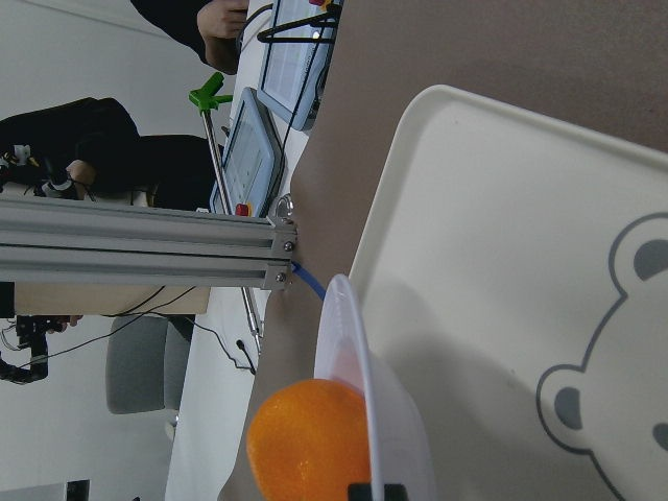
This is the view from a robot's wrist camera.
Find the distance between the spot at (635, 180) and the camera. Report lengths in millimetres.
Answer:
183
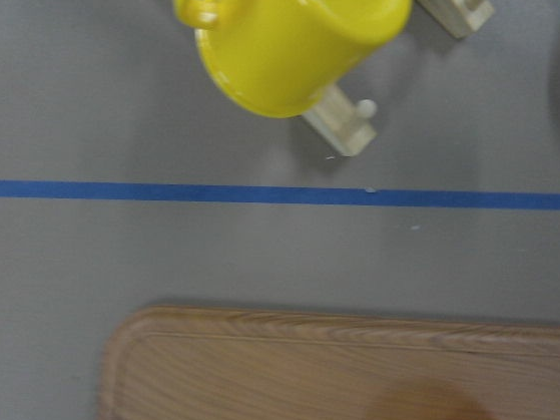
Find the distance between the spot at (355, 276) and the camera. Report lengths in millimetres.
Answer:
277
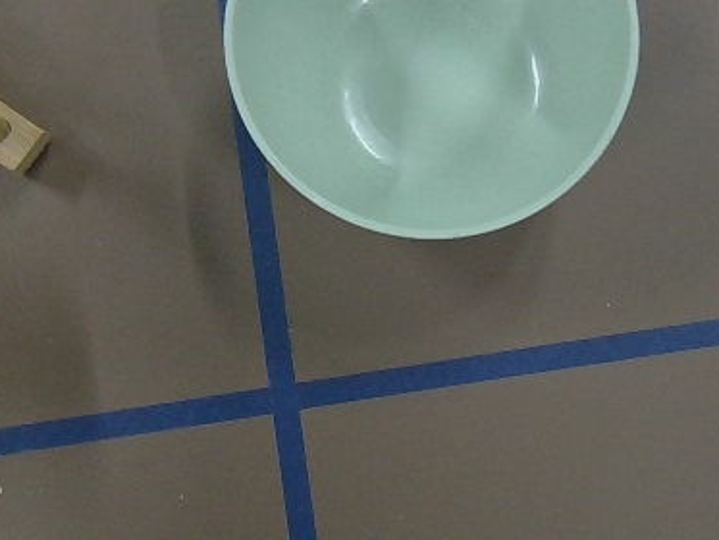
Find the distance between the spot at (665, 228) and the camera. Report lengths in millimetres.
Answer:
331
